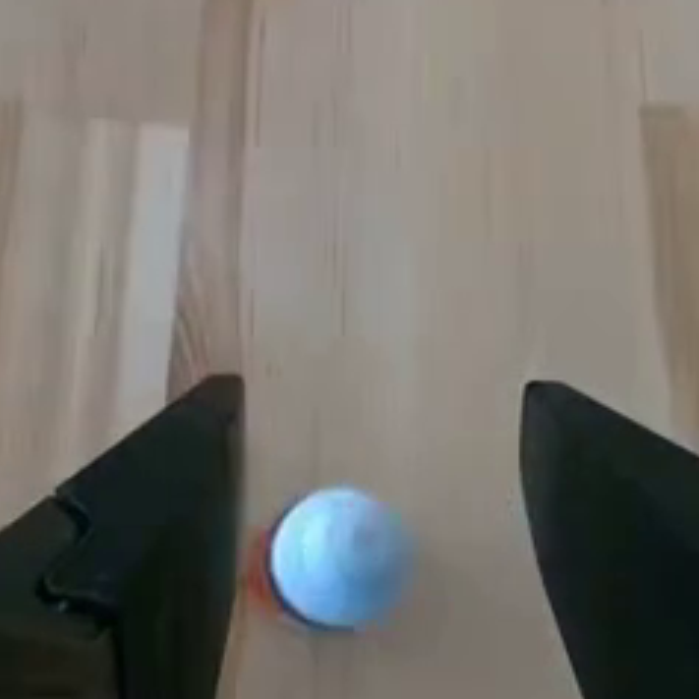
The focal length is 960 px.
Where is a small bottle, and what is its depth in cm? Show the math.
Pixel: (337, 553)
Edge pixels: (307, 627), (362, 490)
Apparent size = sqrt((362 - 307)**2 + (627 - 490)**2) = 148 px
Real size ~ 1.9 cm
Distance from the camera = focal length * real size / apparent size = 960 * 1.9 / 148 = 12.3 cm
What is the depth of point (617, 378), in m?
0.181
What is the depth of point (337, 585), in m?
0.122
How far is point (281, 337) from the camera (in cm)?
17.1
